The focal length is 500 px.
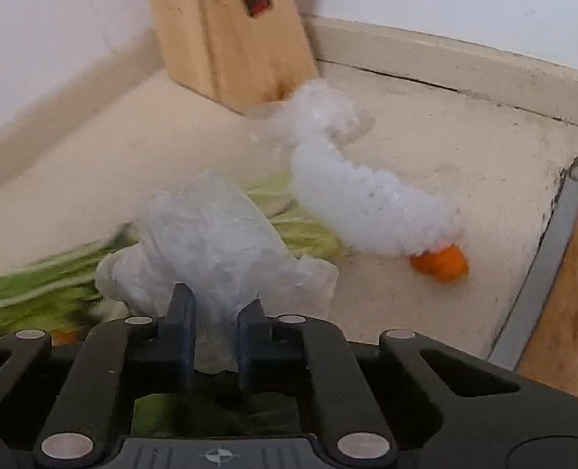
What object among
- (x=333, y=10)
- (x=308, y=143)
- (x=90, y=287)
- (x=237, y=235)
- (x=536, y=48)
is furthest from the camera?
(x=333, y=10)

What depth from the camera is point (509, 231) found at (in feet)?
0.94

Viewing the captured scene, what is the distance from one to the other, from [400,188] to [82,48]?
373 millimetres

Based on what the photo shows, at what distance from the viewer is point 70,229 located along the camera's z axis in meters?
0.36

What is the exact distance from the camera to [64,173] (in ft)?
1.36

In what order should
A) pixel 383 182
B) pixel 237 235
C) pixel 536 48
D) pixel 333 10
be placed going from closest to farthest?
pixel 237 235
pixel 383 182
pixel 536 48
pixel 333 10

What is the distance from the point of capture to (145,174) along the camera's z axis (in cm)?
39.1

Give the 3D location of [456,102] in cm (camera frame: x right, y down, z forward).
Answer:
(13.9, -10.3, 38.4)

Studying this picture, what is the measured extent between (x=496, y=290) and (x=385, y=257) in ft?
0.22

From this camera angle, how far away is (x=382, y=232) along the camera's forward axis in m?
0.26

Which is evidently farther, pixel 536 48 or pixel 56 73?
pixel 56 73

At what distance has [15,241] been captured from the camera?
1.180ft

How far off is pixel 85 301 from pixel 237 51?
8.89 inches

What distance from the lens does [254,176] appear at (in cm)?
36.7

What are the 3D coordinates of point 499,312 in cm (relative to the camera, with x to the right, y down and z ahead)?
(11.3, 4.3, 25.0)

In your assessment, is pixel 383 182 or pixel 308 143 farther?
pixel 308 143

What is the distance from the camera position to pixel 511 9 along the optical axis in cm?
32.6

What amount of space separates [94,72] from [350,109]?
10.83 inches

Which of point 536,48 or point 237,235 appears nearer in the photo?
point 237,235

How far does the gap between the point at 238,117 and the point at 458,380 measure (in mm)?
373

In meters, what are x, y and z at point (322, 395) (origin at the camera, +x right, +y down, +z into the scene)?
(0.005, 0.024, 0.073)

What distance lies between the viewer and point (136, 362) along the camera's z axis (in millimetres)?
88
